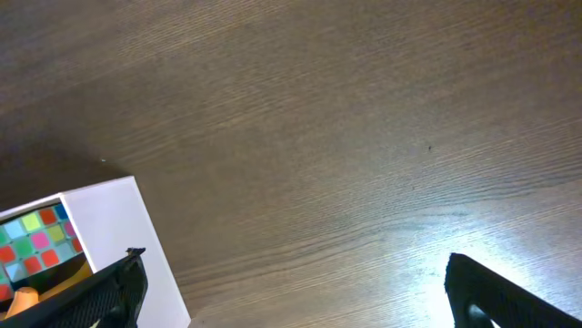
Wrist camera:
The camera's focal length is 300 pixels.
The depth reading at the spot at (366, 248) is 33.2 centimetres.
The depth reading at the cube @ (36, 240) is 28.1 centimetres.
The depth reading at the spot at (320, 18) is 31.0 centimetres.
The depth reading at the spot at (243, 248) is 33.6 centimetres.
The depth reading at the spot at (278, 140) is 32.3 centimetres.
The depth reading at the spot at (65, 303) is 6.4 centimetres.
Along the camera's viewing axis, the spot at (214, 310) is 34.4 centimetres out.
